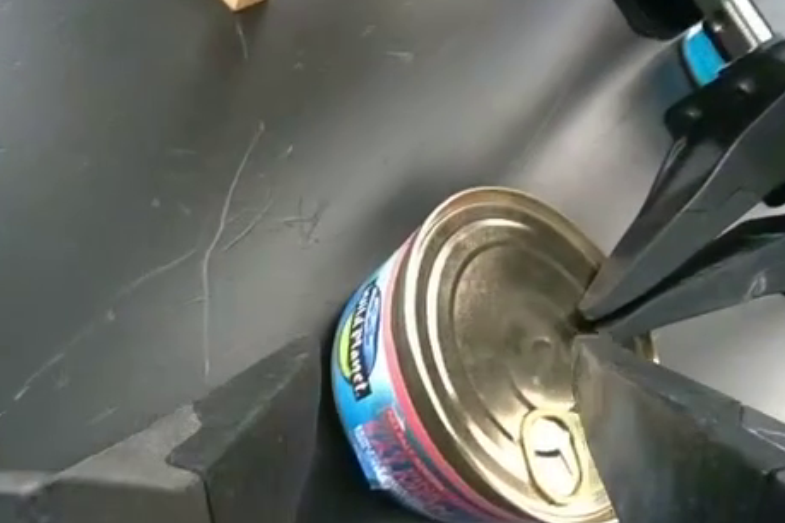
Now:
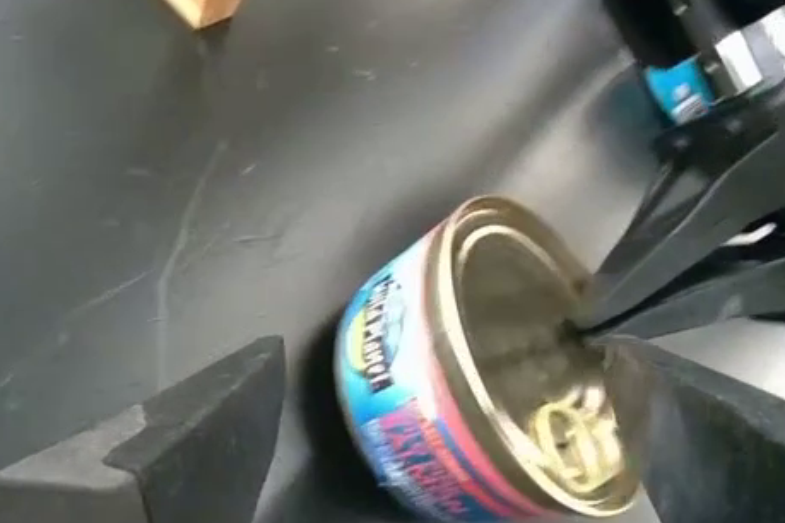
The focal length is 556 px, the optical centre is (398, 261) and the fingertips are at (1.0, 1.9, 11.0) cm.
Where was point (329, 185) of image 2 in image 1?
[364, 166]
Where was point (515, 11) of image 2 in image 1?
out of view
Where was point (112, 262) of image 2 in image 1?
[156, 242]
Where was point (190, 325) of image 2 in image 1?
[231, 306]
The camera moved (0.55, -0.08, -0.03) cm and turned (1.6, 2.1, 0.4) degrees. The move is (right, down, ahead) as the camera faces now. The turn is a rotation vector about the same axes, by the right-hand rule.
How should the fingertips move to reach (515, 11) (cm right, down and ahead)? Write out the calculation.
Same point in image 1: out of view, so can't triangulate
Estimated depth ~ 31.3 cm
Right of the camera ~ 6.7 cm
Down from the camera ~ -14.2 cm
Offset = (right, down, depth) - fingertips = (6.7, -14.2, 31.3) - (1.0, 1.9, 11.0) = (5.7, -16.1, 20.3) cm
Would the fingertips close on that exact spot? no
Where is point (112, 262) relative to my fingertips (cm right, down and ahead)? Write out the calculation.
Same point in image 1: (156, 242)
Lens distortion: small, but the point shifts too little to triangulate reliably
Estimated depth ~ 14.7 cm
Right of the camera = (x - centre x) * depth / focal length = (112 - 398) * 14.7 / 556 = -7.6 cm
Down from the camera = (y - centre y) * depth / focal length = (262 - 261) * 14.7 / 556 = 0.0 cm
Offset = (right, down, depth) - fingertips = (-7.6, 0.0, 14.7) - (1.0, 1.9, 11.0) = (-8.6, -1.9, 3.7) cm
Would the fingertips close on that exact spot? no
